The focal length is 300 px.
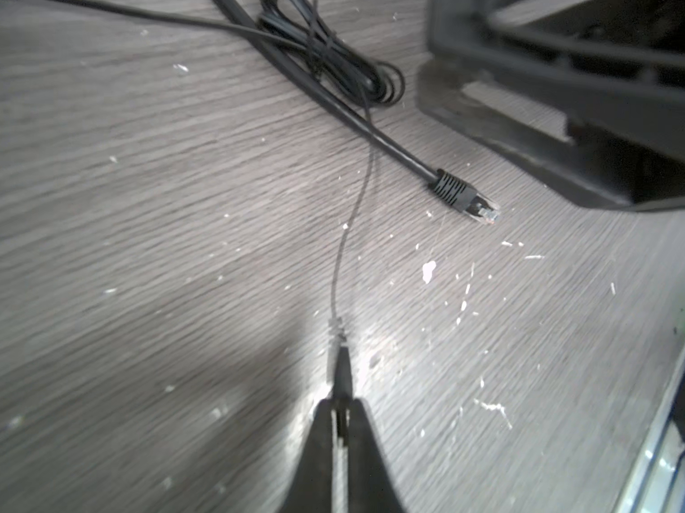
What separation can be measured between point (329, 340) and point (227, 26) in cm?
12.4

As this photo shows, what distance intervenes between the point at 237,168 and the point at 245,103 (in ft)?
0.085

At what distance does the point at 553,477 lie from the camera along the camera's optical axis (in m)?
0.180

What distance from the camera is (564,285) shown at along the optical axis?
208 millimetres

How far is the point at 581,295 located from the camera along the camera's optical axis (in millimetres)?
216

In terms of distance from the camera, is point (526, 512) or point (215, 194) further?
point (526, 512)

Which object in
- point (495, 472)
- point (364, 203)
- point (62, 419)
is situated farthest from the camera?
point (495, 472)

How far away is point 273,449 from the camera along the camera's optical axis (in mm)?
109

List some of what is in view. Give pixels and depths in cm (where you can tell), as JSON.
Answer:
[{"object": "thin cord", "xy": [355, 208]}, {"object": "Ethernet connector", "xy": [465, 201], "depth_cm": 15.6}]

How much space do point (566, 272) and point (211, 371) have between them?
227mm

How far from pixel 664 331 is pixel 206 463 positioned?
36.9 centimetres

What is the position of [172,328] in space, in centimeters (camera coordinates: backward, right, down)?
(-9.9, -5.6, 2.2)

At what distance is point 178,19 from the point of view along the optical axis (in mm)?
108

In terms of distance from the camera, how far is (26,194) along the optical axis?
0.277ft

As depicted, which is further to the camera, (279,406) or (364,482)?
(279,406)

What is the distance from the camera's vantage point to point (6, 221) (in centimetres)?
8.2

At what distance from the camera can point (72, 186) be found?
0.090m

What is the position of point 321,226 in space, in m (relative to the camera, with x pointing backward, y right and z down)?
(-0.127, -0.009, -0.012)
